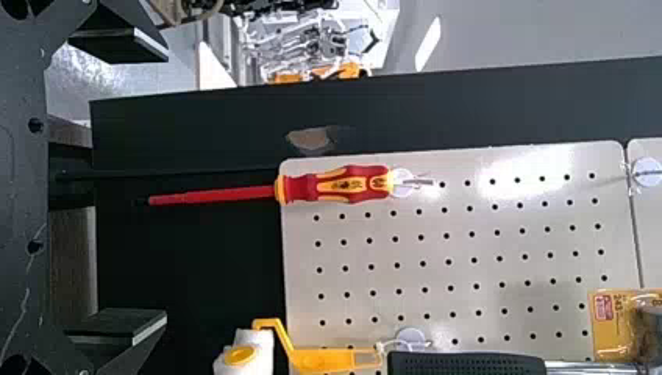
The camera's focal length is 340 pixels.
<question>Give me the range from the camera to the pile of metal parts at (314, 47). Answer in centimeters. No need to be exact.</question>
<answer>360 cm</answer>
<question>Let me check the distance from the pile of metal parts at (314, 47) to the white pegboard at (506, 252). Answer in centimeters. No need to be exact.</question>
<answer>358 cm</answer>
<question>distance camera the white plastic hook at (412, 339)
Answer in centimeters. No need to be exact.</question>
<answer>38 cm</answer>
